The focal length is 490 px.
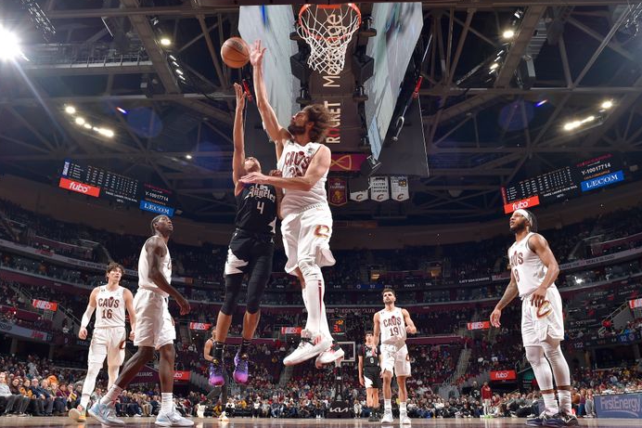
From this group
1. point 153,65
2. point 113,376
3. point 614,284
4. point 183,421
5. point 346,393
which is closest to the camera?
point 183,421

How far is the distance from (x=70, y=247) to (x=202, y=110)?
15500mm

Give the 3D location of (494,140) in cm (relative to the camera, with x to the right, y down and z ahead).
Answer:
(841, -356, 2375)

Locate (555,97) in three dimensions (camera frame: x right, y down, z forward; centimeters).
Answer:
(854, -426, 1780)

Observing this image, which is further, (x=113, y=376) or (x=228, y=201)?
(x=228, y=201)

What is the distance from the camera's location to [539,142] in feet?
78.5

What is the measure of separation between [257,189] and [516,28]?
12055mm

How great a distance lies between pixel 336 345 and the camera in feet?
13.9

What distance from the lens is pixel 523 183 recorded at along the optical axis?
77.8 feet

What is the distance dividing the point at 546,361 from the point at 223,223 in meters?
32.3

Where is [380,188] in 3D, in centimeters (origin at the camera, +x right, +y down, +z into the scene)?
(227, -95, 1856)

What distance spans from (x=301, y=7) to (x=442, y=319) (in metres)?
27.0

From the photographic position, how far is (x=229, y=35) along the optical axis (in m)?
16.5

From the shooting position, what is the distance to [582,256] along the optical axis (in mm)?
29654

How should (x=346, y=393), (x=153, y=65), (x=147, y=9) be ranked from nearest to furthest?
(x=147, y=9), (x=153, y=65), (x=346, y=393)

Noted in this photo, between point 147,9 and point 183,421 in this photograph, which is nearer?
point 183,421

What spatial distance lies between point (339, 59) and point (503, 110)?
13672mm

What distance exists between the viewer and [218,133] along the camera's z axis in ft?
71.8

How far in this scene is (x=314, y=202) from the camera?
414 cm

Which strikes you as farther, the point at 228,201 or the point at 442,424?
the point at 228,201

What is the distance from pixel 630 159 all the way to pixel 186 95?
80.5 feet

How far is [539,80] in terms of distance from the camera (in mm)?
19316

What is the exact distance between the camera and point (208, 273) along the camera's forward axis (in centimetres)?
3371
